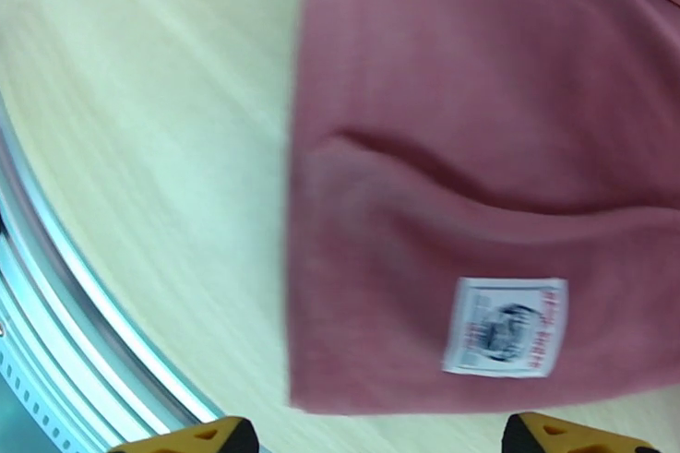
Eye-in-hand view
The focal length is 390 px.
Prompt: Which way should the fabric at (515, 116) slide to reach the farther side edge of the photo, left or right?
Response: left

Prompt: If the white label at (507, 328) were pushed sideways toward the image's middle, would it go right or left?
Response: left

Prompt: Rotating the image by a half turn, which half holds the fabric at (515, 116), right or left?
Response: left

Prompt: Panning which way, right or left, would be sensible if you want the white label at (507, 328) centred in the shot?
Response: right

